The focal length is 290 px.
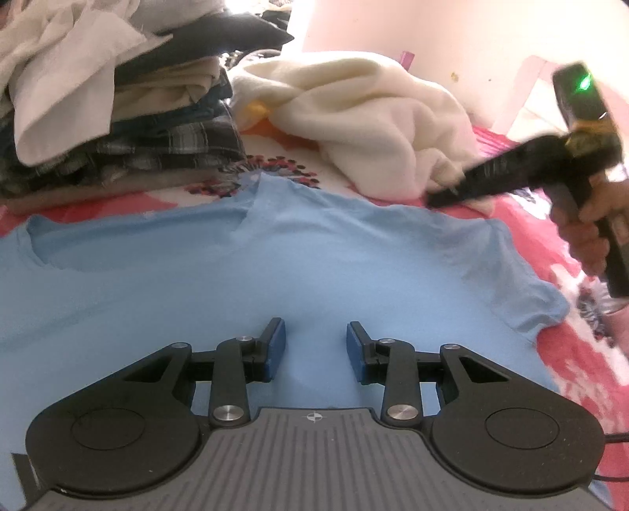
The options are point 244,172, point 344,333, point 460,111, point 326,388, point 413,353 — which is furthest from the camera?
point 460,111

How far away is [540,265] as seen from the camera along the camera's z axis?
0.31 m

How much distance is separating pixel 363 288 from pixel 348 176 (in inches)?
6.47

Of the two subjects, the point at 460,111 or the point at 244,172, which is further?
the point at 460,111

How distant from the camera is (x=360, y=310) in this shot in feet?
0.58

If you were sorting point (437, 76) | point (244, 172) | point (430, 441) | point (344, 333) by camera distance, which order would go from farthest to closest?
point (437, 76) → point (244, 172) → point (344, 333) → point (430, 441)

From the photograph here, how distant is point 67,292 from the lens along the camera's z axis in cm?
12.2

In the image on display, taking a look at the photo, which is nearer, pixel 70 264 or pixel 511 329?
pixel 70 264

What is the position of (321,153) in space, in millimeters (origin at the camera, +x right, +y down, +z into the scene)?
(3, -130, 345)

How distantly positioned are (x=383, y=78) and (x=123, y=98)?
27.3 cm

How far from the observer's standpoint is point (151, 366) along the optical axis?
7.5cm

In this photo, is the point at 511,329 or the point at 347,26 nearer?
the point at 511,329

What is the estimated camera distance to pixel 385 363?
0.308 ft

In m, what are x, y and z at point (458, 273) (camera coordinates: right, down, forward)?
(0.120, 0.012, 0.233)

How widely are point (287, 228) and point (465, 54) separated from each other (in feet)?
5.86

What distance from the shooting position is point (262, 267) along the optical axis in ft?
0.60

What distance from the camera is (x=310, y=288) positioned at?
0.590 feet

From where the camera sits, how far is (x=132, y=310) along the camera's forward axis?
13.2cm

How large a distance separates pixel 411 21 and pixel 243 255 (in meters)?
1.96

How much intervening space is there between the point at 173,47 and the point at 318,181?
0.20m

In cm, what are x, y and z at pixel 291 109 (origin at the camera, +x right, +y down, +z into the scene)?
(-3.2, -17.6, 31.3)

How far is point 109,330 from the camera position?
0.392 ft

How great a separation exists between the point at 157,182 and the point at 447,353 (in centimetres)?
24.3
